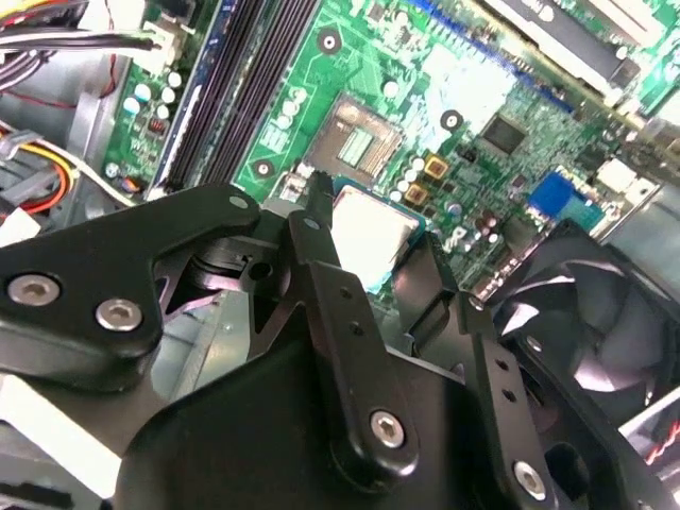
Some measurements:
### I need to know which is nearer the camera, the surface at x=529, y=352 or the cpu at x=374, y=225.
The surface at x=529, y=352.

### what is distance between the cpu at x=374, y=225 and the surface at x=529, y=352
64 mm.

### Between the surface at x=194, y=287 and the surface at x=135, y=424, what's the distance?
43 mm.

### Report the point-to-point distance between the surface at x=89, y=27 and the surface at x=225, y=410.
222 mm.

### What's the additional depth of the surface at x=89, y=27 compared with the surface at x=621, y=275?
36 mm.

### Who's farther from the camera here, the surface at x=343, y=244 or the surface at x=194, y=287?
The surface at x=343, y=244.

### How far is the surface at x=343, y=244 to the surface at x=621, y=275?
114 mm.

